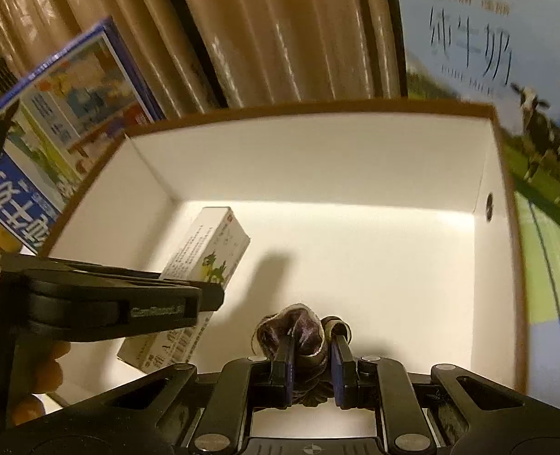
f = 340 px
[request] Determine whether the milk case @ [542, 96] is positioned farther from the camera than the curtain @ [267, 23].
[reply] no
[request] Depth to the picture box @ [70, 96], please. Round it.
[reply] 32 cm
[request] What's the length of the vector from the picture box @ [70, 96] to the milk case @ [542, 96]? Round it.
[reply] 46 cm
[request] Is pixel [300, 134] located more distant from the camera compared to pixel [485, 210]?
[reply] yes
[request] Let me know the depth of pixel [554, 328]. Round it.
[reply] 19 cm
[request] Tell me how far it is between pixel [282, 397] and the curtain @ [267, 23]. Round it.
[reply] 128 cm
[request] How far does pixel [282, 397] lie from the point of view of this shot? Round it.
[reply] 9 cm
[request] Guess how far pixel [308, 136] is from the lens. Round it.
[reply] 27 cm
